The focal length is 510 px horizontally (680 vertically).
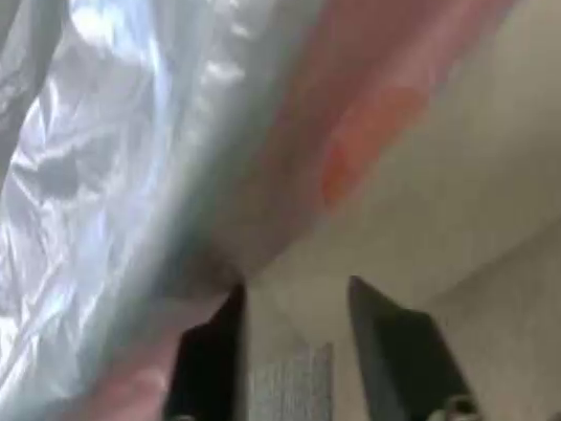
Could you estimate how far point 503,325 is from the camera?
0.474 m

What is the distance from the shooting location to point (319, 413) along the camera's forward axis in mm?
636

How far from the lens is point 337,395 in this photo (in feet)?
2.025

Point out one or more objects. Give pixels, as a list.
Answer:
- cream trash can wall (535, 131)

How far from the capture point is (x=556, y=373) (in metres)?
0.429

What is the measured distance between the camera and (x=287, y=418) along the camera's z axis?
68.4 cm
